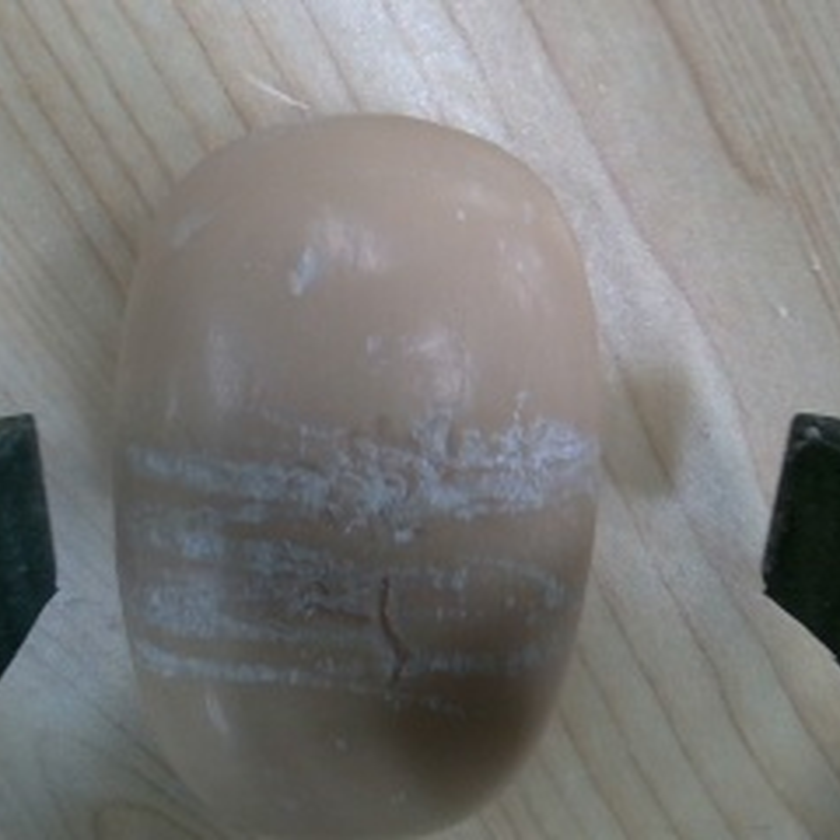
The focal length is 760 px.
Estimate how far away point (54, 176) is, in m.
0.096
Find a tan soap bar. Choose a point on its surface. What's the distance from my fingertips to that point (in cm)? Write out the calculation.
Where the fingertips would meet: at (426, 463), depth ≈ 11.2 cm
Tan soap bar: at (362, 474), depth ≈ 7.6 cm
Forward = object depth − fingertip depth = 7.6 − 11.2 = -3.6 cm
Right of the fingertips ≈ -0.9 cm
Down from the fingertips ≈ -0.1 cm
Total distance = √(forward² + right² + down²) = √((-3.6)² + (-0.9)² + (-0.1)²) = 3.7 cm
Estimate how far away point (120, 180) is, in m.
0.097
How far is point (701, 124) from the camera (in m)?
0.099
